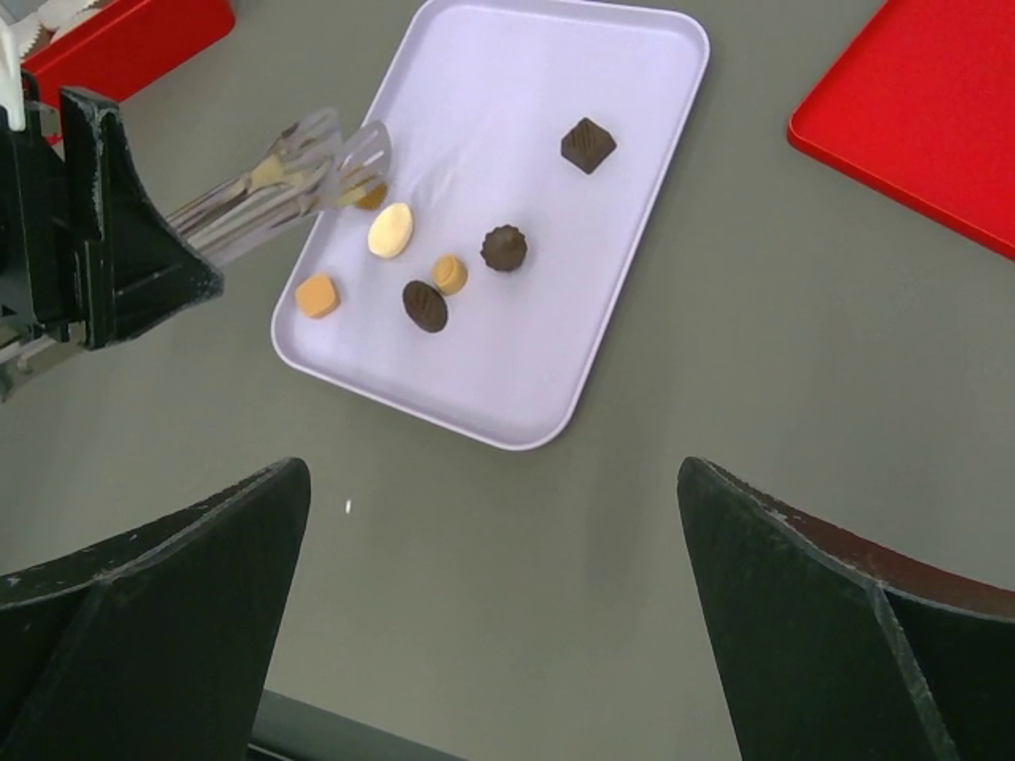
From where the picture was taken, the tray located at (492, 80) is about 44.0 cm away.
Width-wise, the small caramel round located at (319, 300) comes in at 2.9 cm.
The vector from the small caramel round located at (319, 300) to the tray located at (492, 80) has a length of 19.9 cm.
